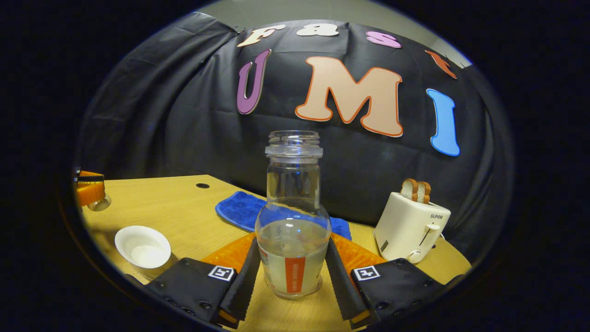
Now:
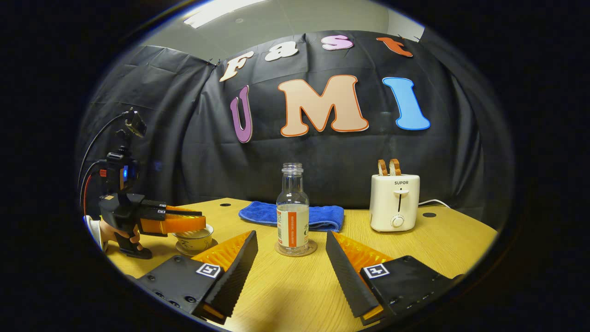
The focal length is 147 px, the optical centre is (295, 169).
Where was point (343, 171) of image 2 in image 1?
[358, 177]
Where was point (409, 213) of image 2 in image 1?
[426, 248]
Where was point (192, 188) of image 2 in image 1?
[170, 156]
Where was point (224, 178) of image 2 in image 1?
[209, 150]
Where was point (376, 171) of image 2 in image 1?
[397, 189]
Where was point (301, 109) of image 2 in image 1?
[329, 90]
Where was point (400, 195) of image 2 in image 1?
[429, 230]
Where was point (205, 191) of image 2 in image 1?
[184, 161]
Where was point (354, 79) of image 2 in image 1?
[398, 78]
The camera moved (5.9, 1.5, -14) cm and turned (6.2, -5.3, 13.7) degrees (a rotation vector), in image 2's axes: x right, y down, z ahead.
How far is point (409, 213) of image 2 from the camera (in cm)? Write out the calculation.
In image 1: (426, 248)
Lens distortion: too large to triangulate
Estimated depth ≈ 26.0 cm
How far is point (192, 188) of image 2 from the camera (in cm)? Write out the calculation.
In image 1: (170, 156)
Lens distortion: too large to triangulate
Estimated depth ≈ 78.0 cm
